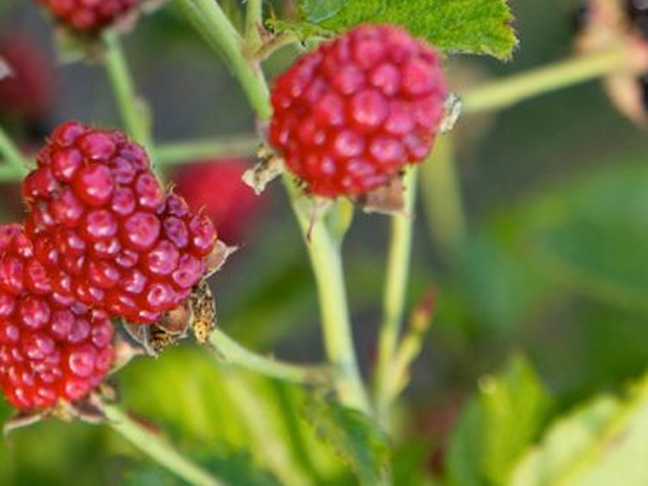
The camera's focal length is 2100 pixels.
distance camera to the pink unripe blackberry at (112, 226):
0.18 m
viewer distance to the berry stem at (398, 228):
0.21 m
depth at the spot at (169, 243):
0.18 m
far object the spot at (600, 62) vs the spot at (386, 173):
the spot at (600, 62)
range to the spot at (19, 245):
0.19 m
